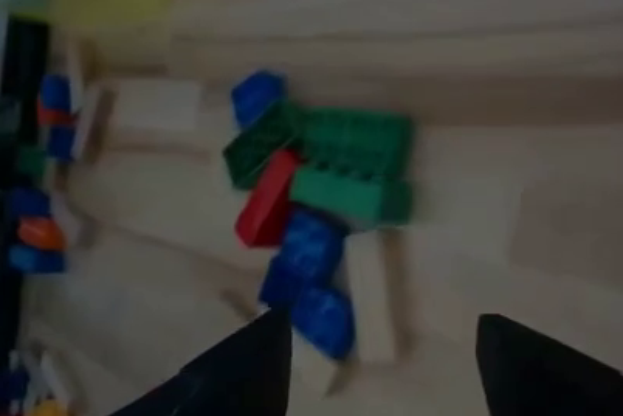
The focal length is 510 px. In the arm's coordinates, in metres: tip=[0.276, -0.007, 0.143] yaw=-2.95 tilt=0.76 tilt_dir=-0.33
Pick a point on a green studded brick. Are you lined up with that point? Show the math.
Green studded brick: pixel (354, 162)
Spot straight below the gripper: (584, 281)
Offset right in the image ≈ -0.115 m
Offset up in the image ≈ 0.061 m
Image right, in the arm's axes = (cos(yaw), sin(yaw)) = (cos(-2.95), sin(-2.95)) = (-0.982, -0.190)
Image up, in the arm's axes = (-sin(yaw), cos(yaw)) = (0.190, -0.982)
Move = offset right · image right + offset up · image up = -0.115 · (-0.982, -0.190) + 0.061 · (0.190, -0.982) = (0.125, -0.038) m
Target = tip + move = (0.276, -0.007) + (0.125, -0.038) = (0.401, -0.045) m
Distance to move = √(0.125² + (-0.038)²) = 0.131 m
Lined up (within 0.02 m)? 0.131 ≥ 0.02, so no
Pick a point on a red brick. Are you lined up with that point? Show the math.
Red brick: pixel (261, 202)
Spot straight below the gripper: (584, 281)
Offset right in the image ≈ -0.178 m
Offset up in the image ≈ 0.041 m
Image right, in the arm's axes = (cos(yaw), sin(yaw)) = (cos(-2.95), sin(-2.95)) = (-0.982, -0.190)
Image up, in the arm's axes = (-sin(yaw), cos(yaw)) = (0.190, -0.982)
Move = offset right · image right + offset up · image up = -0.178 · (-0.982, -0.190) + 0.041 · (0.190, -0.982) = (0.183, -0.006) m
Target = tip + move = (0.276, -0.007) + (0.183, -0.006) = (0.459, -0.013) m
Distance to move = √(0.183² + (-0.006)²) = 0.183 m
Lined up (within 0.02 m)? 0.183 ≥ 0.02, so no
